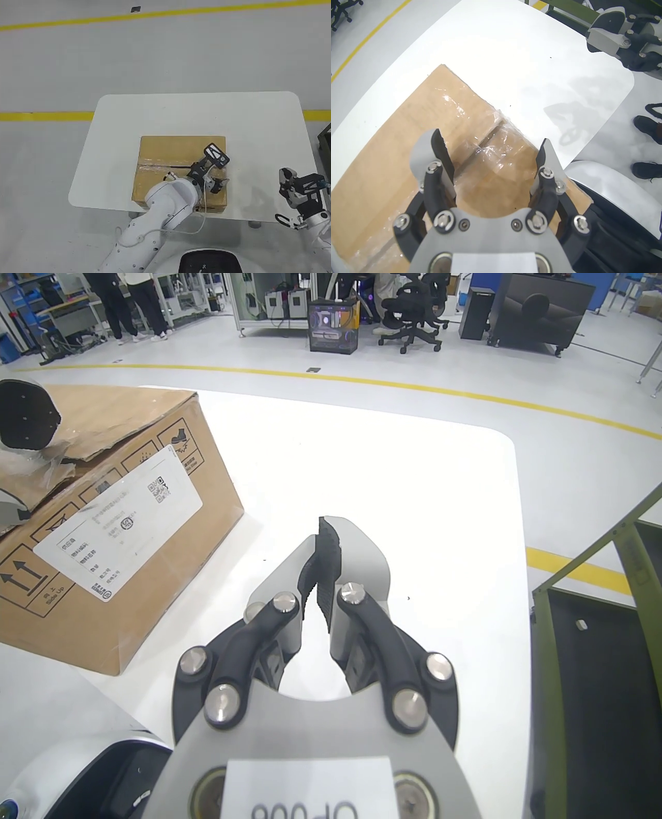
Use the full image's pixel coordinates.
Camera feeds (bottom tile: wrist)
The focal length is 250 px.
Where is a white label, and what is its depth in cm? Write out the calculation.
Pixel: (118, 522)
Edges: (67, 577), (188, 474)
Apparent size = √((188 − 67)² + (577 − 474)²) = 159 px
Physical size ≈ 12.2 cm
Depth = focal length × physical size / apparent size = 250 × 12.2 / 159 = 19.2 cm
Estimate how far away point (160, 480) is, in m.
0.21
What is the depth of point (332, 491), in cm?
37.3
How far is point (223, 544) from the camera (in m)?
0.32
